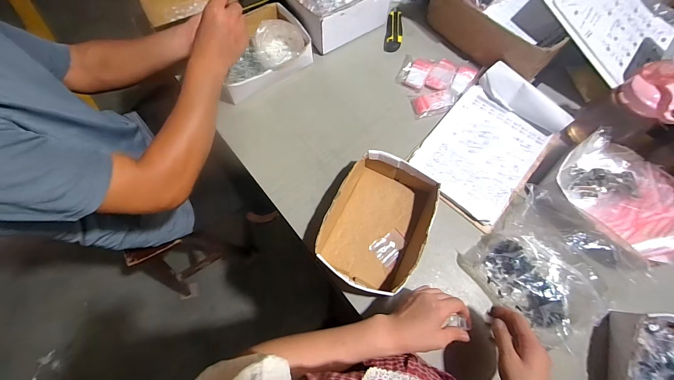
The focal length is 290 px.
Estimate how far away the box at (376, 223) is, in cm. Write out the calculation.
Edge pixels: (409, 164), (348, 285)
Actual size ≈ 26.3 cm
Size in pixels = √((409 - 348)² + (285 - 164)²) = 136 px
Distance = focal length × actual size / size in pixels = 290 × 26.3 / 136 = 56.1 cm
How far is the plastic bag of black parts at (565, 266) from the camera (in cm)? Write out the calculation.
Edge pixels: (501, 215), (604, 316)
Actual size ≈ 25.7 cm
Size in pixels = √((604 - 501)² + (316 - 215)²) = 144 px
Distance = focal length × actual size / size in pixels = 290 × 25.7 / 144 = 51.8 cm
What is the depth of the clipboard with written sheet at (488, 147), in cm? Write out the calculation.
Edge pixels: (512, 112), (449, 201)
Actual size ≈ 23.8 cm
Size in pixels = √((512 - 449)² + (201 - 112)²) = 109 px
Distance = focal length × actual size / size in pixels = 290 × 23.8 / 109 = 63.3 cm
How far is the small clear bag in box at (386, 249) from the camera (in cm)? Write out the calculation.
Edge pixels: (377, 259), (403, 235)
Actual size ≈ 7.0 cm
Size in pixels = √((403 - 377)² + (259 - 235)²) = 35 px
Distance = focal length × actual size / size in pixels = 290 × 7.0 / 35 = 58.0 cm
